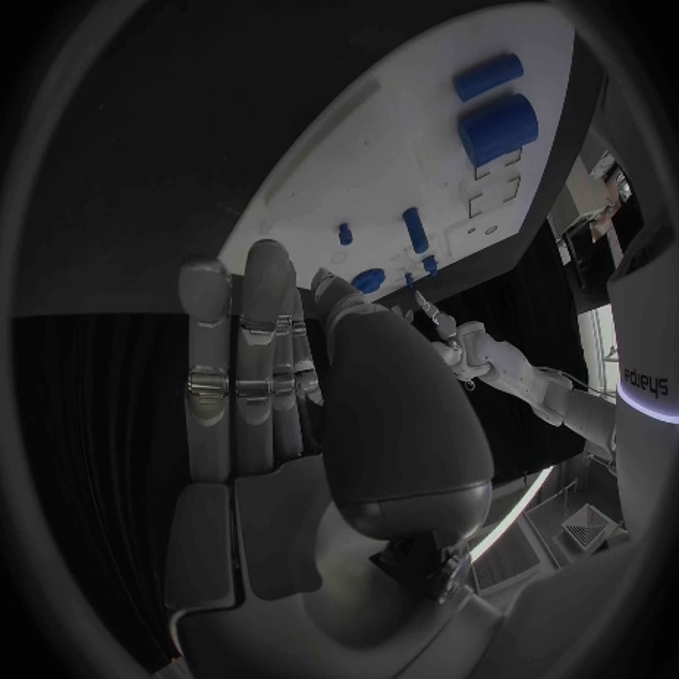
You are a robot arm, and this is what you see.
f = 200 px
Quick sanity check: the surface at (494, 299) more than 700 mm out from the camera?
=> Yes.
Tell me if the surface at (270, 185) is beyond 300 mm from the camera.
=> No.
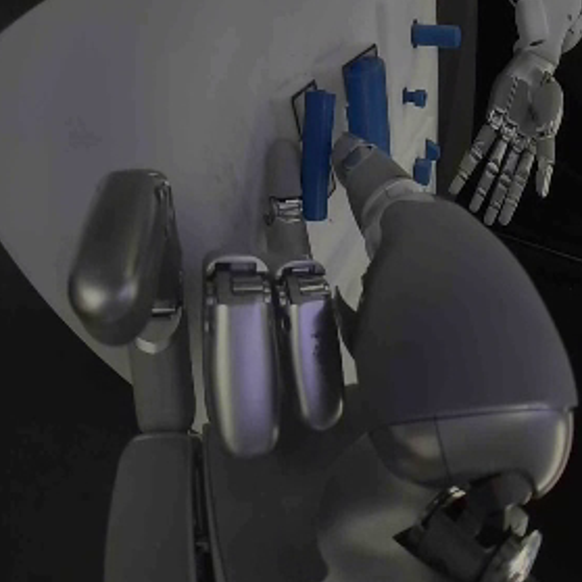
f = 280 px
Quick sanity check: the surface at (305, 38) more than 300 mm out from the camera?
=> No.
Tell me if the surface at (453, 113) is beyond 250 mm from the camera.
=> Yes.
